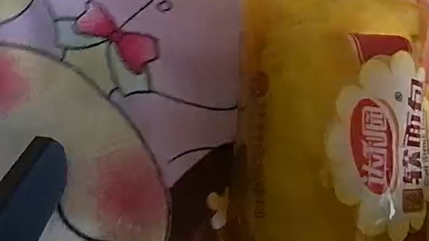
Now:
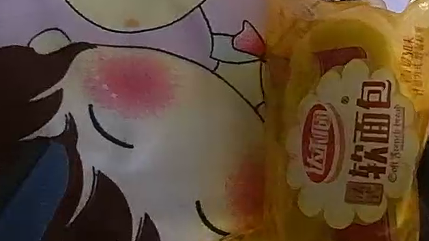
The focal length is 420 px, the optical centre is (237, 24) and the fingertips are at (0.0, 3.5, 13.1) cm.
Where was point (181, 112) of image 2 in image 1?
[31, 107]
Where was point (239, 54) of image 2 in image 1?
[84, 37]
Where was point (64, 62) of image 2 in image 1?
out of view
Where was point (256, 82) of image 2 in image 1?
[105, 66]
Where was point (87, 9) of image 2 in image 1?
out of view
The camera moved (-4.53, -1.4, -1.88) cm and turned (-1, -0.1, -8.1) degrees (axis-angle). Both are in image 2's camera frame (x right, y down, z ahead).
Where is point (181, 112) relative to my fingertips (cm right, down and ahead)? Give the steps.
Same point in image 1: (31, 107)
Lens distortion: too large to triangulate
Depth by eye ≈ 13.0 cm
Right of the camera = (x - centre x) × depth / focal length = (181 - 237) × 13.0 / 420 = -1.7 cm
Down from the camera = (y - centre y) × depth / focal length = (112 - 24) × 13.0 / 420 = 2.7 cm
From the fingertips = (right, down, depth) - fingertips = (-1.7, 2.7, 13.0) - (0.0, 3.5, 13.1) = (-1.7, -0.8, -0.1) cm
Between the fingers? yes
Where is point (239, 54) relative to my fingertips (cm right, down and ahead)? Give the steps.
Same point in image 1: (84, 37)
Lens distortion: small
Corrected for the turn = (84, 37) rotated by (1, 0.1, 8.1) degrees = (85, 8)
Disparity in x = 85 - 239 = -154 px
Pixels from centre = 85 - 237 = -152 px
Depth = (focal length × move right - pixels from centre × move ahead) / disparity = (420 × (-4.53) - (-152) × (-1.88)) / (-154) = (-1902.6 - 285.76) / (-154) = -2188.36 / (-154) = 14.2 cm
Right of the camera = (x - centre x) × depth / focal length = (239 - 237) × 14.2 / 420 = 0.1 cm
Down from the camera = (y - centre y) × depth / focal length = (54 - 24) × 14.2 / 420 = 1.0 cm
From the fingertips = (right, down, depth) - fingertips = (0.1, 1.0, 14.2) - (0.0, 3.5, 13.1) = (0.1, -2.5, 1.1) cm
Between the fingers? no
